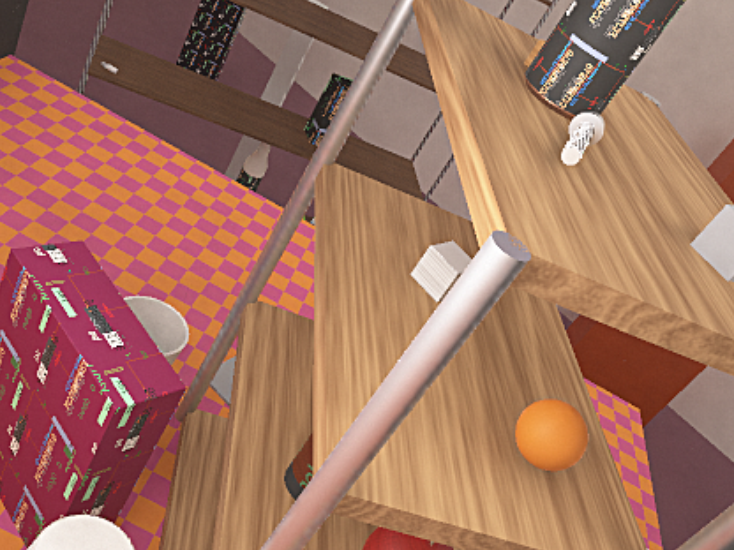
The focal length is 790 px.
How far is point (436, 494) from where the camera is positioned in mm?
428

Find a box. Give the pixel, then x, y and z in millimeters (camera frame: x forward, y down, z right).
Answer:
[64, 390], at (577, 85, -222)

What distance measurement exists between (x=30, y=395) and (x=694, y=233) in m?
0.489

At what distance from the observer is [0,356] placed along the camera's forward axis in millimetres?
637

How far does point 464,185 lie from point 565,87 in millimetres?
137

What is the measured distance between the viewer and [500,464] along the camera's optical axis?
472 mm

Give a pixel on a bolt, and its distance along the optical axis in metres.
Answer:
[583,134], 0.417 metres

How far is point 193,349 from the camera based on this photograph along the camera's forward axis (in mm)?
919

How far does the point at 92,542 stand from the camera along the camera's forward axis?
1.736 ft

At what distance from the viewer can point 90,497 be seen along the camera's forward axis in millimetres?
610

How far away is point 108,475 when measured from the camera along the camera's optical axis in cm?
60.1

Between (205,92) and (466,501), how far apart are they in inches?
66.08

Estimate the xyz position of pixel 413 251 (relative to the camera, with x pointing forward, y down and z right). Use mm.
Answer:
(614, -19, 36)

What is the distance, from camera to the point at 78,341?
564 mm

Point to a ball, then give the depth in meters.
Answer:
[551,434], 0.461 meters

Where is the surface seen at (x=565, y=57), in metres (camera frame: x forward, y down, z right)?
(0.460, -0.127, 0.115)
